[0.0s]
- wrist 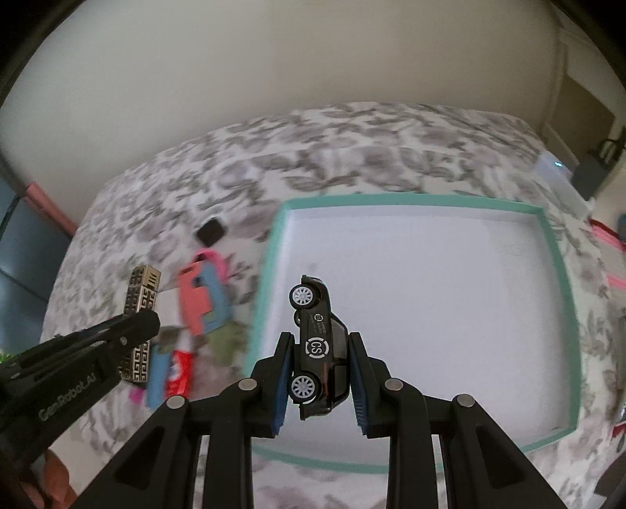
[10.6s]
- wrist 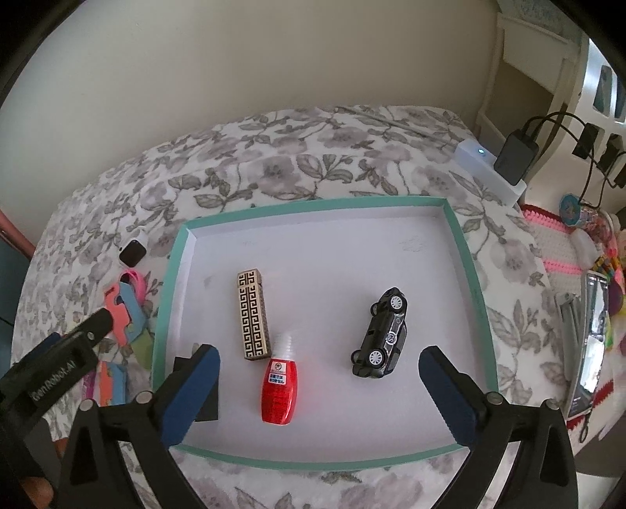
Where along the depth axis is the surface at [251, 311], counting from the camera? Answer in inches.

It's about 7.6 inches away.

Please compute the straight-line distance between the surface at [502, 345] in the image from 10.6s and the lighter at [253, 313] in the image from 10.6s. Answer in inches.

I get 9.1 inches.

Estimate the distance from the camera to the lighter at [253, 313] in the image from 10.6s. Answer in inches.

Its depth is about 7.6 inches.

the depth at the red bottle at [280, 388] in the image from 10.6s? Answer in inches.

It's roughly 6.4 inches from the lens.

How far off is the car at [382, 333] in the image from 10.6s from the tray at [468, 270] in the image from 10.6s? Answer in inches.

approx 4.1 inches

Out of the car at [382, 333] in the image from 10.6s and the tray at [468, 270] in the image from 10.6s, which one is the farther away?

That's the tray.

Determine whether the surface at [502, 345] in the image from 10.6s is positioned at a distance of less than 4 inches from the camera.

No.

